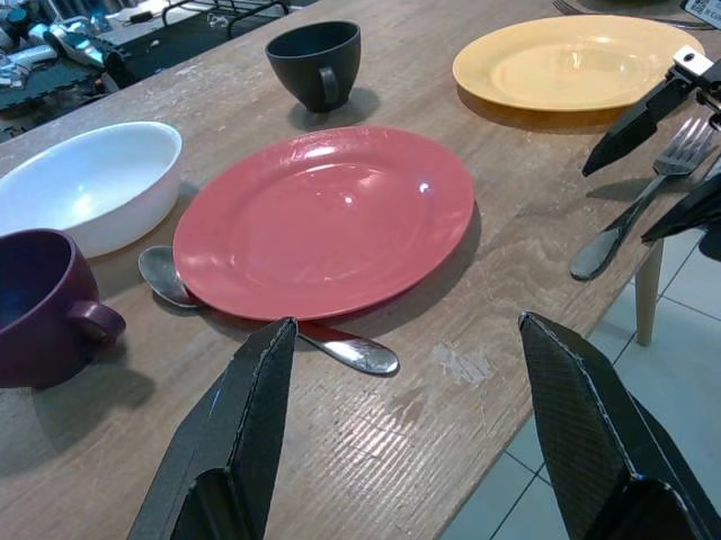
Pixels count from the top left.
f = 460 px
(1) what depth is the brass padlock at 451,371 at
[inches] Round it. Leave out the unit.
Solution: can't see any brass padlock
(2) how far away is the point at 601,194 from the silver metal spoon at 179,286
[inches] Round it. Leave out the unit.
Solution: 11
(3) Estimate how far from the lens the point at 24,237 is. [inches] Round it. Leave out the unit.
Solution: 11
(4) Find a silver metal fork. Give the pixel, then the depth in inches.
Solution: 648,196, 12 inches
